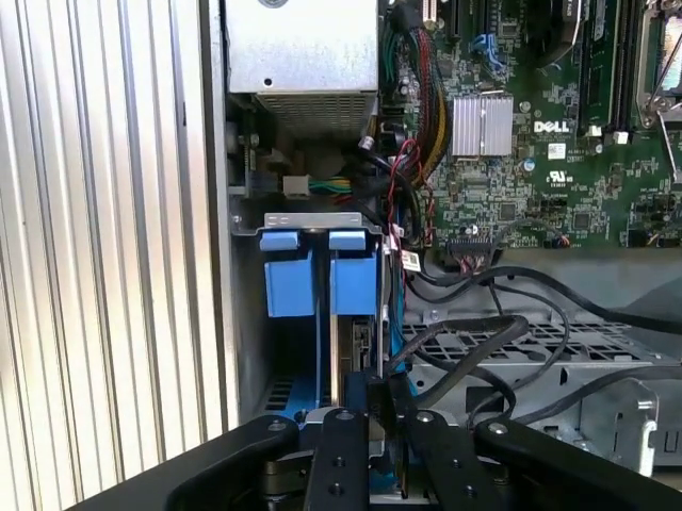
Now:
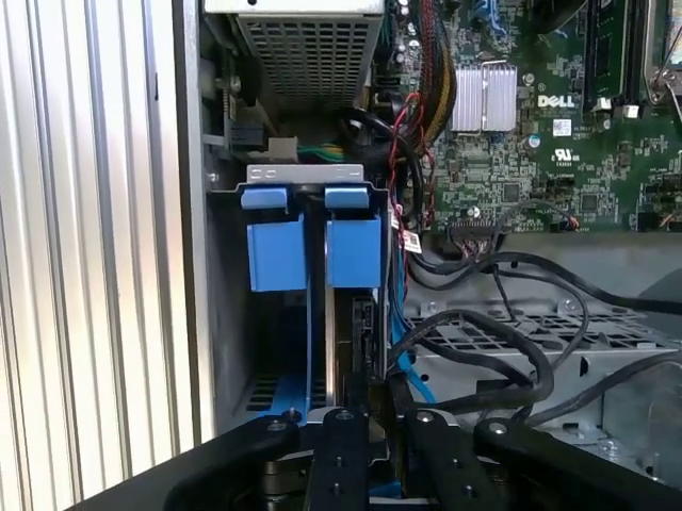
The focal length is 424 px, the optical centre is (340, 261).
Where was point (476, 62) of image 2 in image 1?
[476, 91]
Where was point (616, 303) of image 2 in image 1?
[603, 316]
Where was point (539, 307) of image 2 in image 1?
[534, 315]
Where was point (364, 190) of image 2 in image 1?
[362, 233]
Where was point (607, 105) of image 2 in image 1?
[598, 133]
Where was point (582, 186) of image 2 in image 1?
[575, 206]
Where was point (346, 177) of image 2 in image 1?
[347, 223]
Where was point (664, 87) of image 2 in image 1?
[654, 113]
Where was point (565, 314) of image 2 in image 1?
[557, 323]
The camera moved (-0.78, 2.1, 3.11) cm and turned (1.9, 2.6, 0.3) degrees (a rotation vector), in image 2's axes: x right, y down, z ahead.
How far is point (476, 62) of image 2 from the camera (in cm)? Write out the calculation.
In image 1: (476, 91)
Lens distortion: small
Without the rotation = (476, 91) rotated by (-1.9, -2.6, -0.3) degrees = (453, 109)
Parallax in y = 109 - 62 = 47 px
Pixels from centre = 109 - 261 = -152 px
Depth = (focal length · move down - pixels from centre · move ahead) / parallax = (424 · 2.1 - (-152) · 3.11) / 47 = (890.4 - (-472.72)) / 47 = 1363.12 / 47 = 29.0 cm
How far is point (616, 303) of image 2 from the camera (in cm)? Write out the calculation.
In image 1: (603, 316)
Lens distortion: small
Without the rotation = (603, 316) rotated by (-1.9, -2.6, -0.3) degrees = (579, 327)
Parallax in x = 579 - 616 = -37 px
Pixels from centre = 579 - 340 = 239 px
Depth = (focal length · move right - pixels from centre · move ahead) / parallax = (424 · (-0.78) - 239 · 3.11) / (-37) = (-330.72 - 743.29) / (-37) = -1074.01 / (-37) = 29.0 cm
